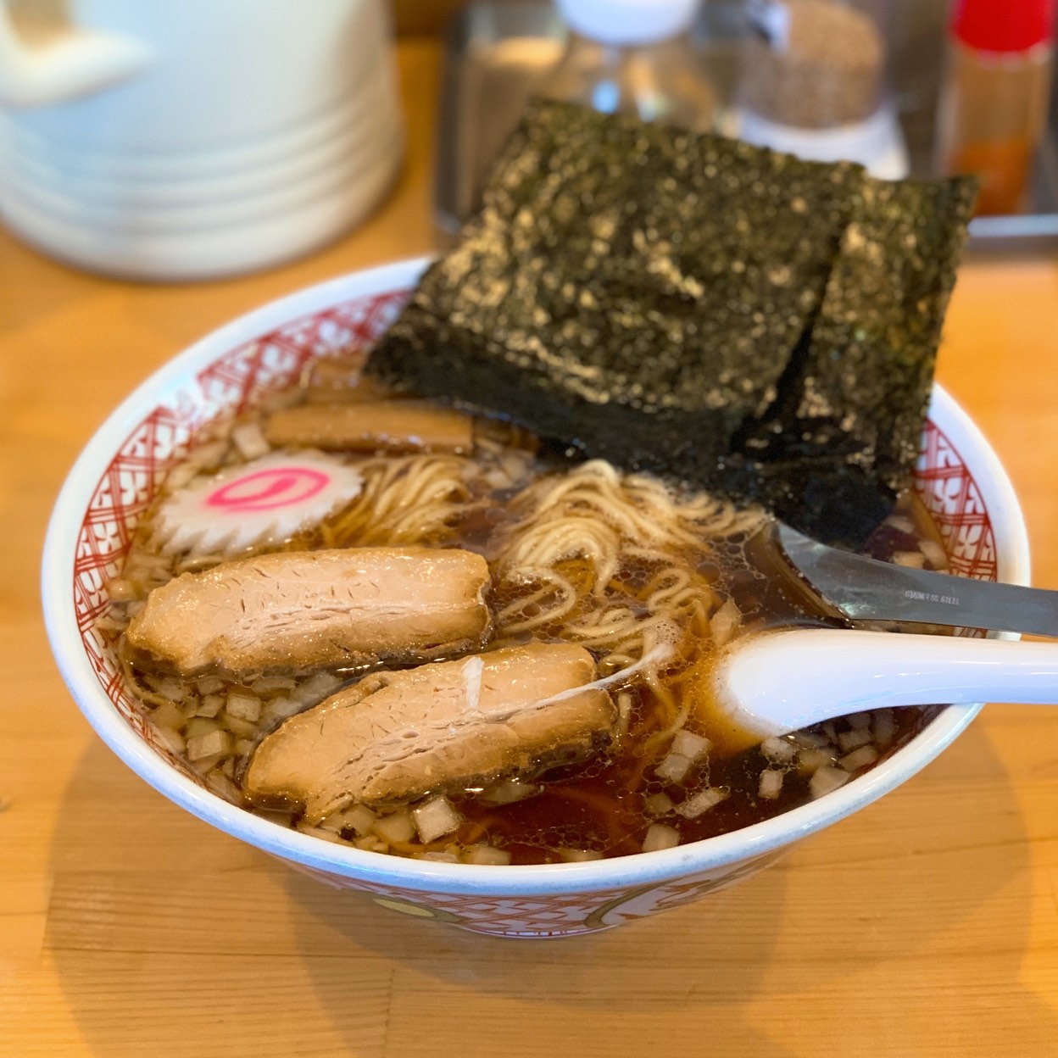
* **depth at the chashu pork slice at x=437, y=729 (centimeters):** 33.8
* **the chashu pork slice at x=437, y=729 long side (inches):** 3.0
